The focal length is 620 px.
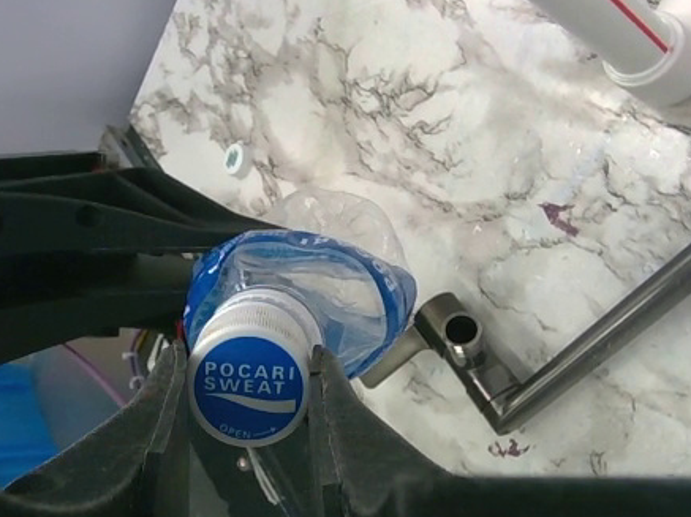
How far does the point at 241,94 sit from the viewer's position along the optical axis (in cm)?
58.1

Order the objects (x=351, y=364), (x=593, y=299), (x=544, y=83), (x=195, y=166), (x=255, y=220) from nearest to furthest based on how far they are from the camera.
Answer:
(x=351, y=364) → (x=255, y=220) → (x=593, y=299) → (x=544, y=83) → (x=195, y=166)

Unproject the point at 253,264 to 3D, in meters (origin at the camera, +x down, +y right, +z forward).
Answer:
(0.002, -0.028, 0.186)

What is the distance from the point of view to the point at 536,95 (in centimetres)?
37.5

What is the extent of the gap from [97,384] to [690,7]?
671 millimetres

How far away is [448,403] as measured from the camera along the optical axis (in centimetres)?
39.1

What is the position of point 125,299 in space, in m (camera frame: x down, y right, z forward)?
(0.015, -0.083, 0.227)

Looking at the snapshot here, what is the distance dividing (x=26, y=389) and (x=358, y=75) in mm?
678

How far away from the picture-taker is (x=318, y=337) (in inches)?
6.11

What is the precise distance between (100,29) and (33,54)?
8.0cm

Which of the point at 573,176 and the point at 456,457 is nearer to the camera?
the point at 573,176

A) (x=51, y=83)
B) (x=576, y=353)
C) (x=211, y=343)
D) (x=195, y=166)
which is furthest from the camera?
(x=51, y=83)

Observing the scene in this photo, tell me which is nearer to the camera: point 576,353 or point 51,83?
point 576,353

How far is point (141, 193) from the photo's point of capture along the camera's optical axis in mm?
248

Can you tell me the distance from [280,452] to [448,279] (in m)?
0.203

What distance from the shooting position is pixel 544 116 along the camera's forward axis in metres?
0.371

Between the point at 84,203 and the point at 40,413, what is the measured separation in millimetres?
731

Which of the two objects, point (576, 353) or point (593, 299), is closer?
point (576, 353)

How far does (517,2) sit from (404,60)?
0.087 m

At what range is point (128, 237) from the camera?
22.1 cm

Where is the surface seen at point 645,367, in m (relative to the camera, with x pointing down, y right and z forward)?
(0.054, 0.148, 0.317)

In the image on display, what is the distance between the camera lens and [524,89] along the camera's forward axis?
15.02 inches

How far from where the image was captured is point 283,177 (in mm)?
525
